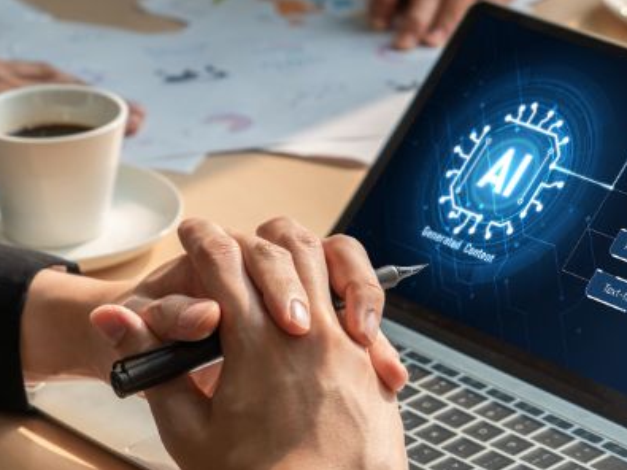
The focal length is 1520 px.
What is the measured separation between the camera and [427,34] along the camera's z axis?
4.92ft

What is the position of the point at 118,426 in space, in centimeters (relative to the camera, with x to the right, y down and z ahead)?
(-12, 11, 91)

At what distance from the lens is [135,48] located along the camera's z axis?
1.46 metres

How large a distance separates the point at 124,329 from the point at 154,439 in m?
0.08

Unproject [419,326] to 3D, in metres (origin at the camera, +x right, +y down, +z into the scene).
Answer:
(0.07, 0.06, 0.98)

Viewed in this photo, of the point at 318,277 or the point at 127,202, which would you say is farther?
the point at 127,202

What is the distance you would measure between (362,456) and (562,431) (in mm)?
166

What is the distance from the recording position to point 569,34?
3.40 feet

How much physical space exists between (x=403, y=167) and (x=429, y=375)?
17 cm

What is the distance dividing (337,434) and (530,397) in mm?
182

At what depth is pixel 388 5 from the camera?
152 centimetres

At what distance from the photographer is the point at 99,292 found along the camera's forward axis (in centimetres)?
93

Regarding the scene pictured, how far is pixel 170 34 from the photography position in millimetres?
1498

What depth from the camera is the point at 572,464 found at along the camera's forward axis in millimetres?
862

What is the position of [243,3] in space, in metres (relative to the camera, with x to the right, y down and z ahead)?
(-0.07, -0.24, 1.56)

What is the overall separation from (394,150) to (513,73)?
0.32ft

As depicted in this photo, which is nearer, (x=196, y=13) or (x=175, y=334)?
(x=175, y=334)

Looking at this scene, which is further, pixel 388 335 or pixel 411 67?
pixel 411 67

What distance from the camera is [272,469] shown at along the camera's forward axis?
0.77m

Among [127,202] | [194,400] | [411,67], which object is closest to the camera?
[194,400]

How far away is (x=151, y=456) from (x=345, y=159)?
0.44 metres

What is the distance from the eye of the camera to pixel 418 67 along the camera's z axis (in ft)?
4.71

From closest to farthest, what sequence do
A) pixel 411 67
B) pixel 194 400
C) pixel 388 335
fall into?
pixel 194 400 < pixel 388 335 < pixel 411 67
